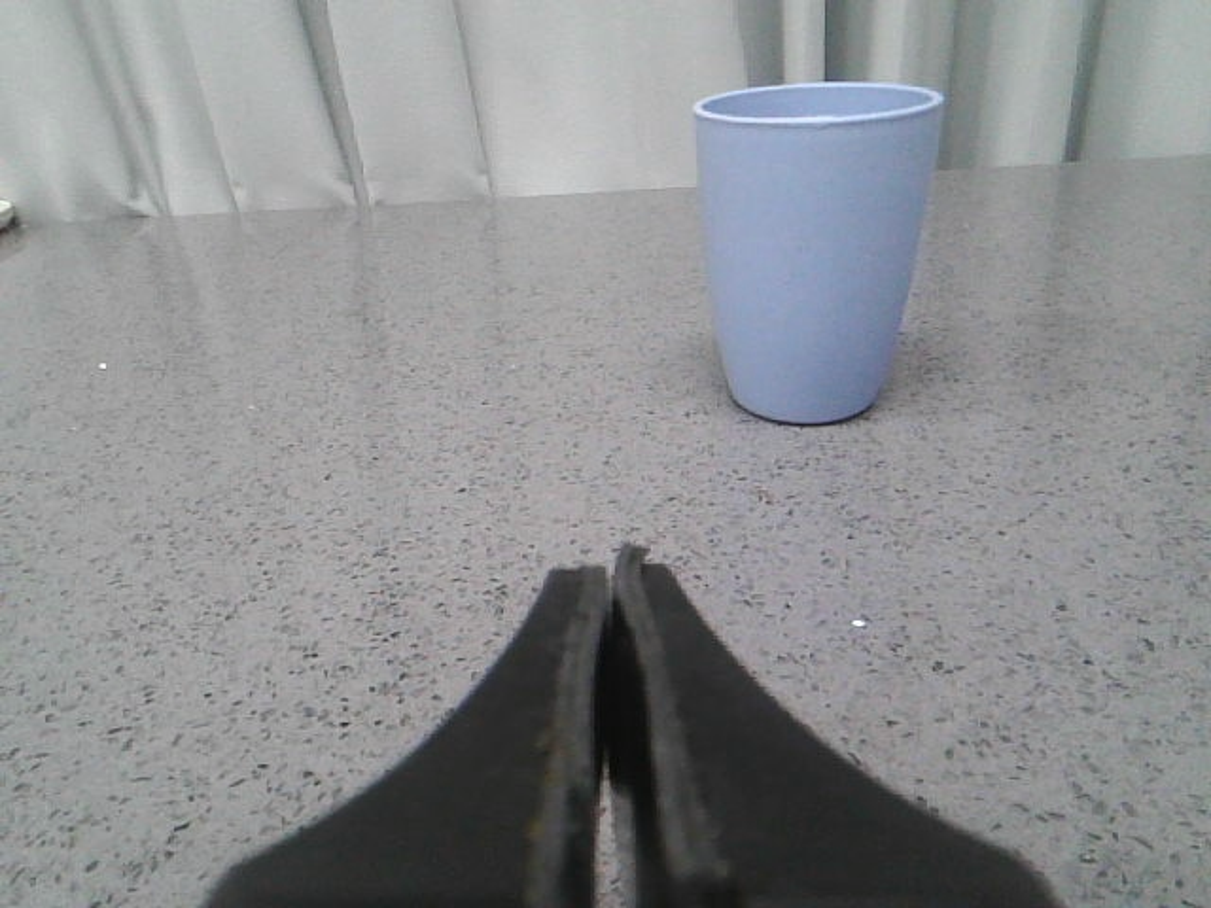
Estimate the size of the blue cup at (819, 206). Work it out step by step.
True size: about 12.0 cm
Edge pixels: (819, 84), (819, 422)
Apparent size = 422 - 84 = 338 px
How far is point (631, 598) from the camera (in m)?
0.11
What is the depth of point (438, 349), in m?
0.41
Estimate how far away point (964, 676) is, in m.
0.21
